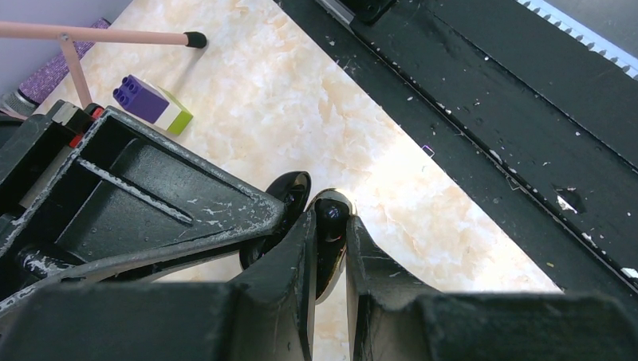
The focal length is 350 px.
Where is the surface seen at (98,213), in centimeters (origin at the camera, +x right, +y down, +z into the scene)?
(-8.8, 1.3, 13.9)

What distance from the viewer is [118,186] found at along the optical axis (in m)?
0.14

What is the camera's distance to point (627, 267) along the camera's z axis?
0.24 metres

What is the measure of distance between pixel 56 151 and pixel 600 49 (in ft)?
1.24

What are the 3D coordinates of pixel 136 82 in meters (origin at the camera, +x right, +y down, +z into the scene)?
(-0.195, -0.105, 0.374)

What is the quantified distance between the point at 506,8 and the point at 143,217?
0.34 metres

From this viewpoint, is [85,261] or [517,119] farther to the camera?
[517,119]

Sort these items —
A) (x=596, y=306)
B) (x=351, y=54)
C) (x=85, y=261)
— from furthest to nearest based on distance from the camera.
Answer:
(x=351, y=54)
(x=85, y=261)
(x=596, y=306)

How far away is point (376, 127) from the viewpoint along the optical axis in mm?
341

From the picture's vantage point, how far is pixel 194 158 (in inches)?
5.50

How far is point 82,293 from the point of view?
3.4cm

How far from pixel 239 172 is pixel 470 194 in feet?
0.80

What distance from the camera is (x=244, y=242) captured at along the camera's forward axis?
14.6 cm

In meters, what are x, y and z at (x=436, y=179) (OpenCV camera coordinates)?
(0.107, -0.001, 0.308)

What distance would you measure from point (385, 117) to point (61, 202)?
273mm

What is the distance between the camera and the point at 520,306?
1.25 inches

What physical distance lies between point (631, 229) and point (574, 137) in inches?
3.12

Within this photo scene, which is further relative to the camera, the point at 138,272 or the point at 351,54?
the point at 351,54

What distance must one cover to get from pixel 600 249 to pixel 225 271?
1.115ft

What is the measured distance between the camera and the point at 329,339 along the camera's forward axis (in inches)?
12.45

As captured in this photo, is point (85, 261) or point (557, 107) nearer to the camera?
point (85, 261)

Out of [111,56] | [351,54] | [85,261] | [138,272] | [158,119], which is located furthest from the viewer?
[111,56]

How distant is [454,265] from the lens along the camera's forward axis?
11.34 inches
